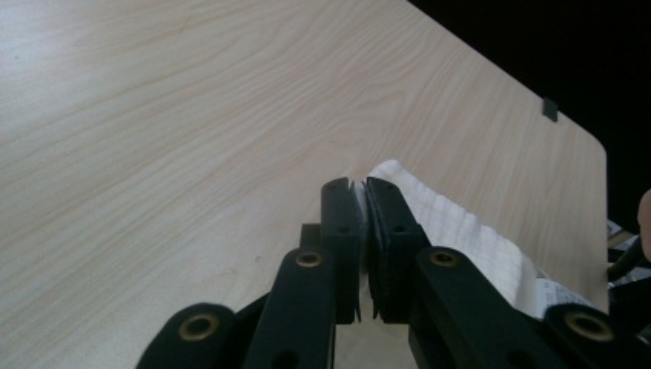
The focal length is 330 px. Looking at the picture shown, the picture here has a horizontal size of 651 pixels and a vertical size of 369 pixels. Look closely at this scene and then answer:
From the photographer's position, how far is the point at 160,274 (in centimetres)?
16.5

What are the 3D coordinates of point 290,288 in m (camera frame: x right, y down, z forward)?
(-0.006, 0.019, 0.061)

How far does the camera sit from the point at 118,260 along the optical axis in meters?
0.162

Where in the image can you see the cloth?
(462, 231)

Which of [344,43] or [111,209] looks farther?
[344,43]

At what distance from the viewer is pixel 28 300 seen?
0.142 meters

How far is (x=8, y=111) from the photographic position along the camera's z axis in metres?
0.182

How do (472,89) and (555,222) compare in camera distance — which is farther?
(472,89)

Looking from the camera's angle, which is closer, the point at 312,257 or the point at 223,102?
the point at 312,257

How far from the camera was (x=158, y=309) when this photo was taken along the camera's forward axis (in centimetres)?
15.7

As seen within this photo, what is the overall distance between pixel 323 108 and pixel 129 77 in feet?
0.460

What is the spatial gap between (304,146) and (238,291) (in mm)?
113

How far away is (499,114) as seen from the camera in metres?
0.373

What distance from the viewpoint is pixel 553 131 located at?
399mm

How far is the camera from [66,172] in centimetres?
17.6

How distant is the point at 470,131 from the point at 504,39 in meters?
0.283

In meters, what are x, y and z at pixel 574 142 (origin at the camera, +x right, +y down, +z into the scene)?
(0.303, -0.052, 0.402)

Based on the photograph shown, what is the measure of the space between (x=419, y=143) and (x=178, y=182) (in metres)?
0.199
